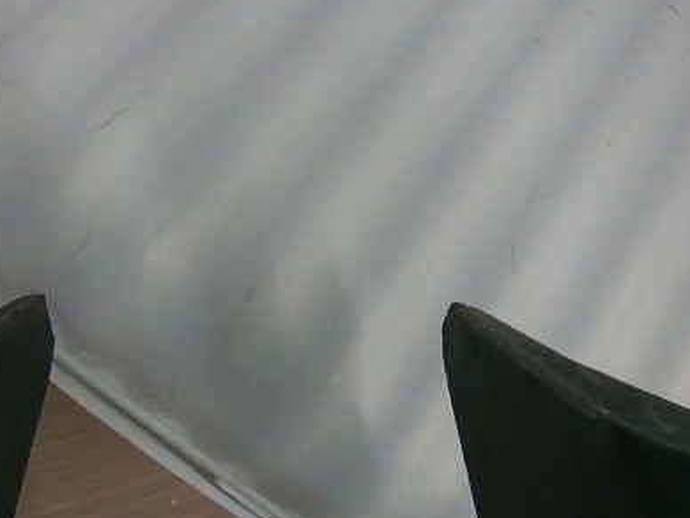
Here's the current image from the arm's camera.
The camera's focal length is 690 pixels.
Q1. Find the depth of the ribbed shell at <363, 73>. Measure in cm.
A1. 21.4cm.

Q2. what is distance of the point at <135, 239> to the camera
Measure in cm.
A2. 18.4cm.

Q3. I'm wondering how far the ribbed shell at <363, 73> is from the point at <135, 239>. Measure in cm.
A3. 8.7cm.

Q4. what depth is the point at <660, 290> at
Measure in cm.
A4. 23.6cm.

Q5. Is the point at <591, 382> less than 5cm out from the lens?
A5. No.

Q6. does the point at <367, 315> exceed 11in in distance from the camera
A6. No.

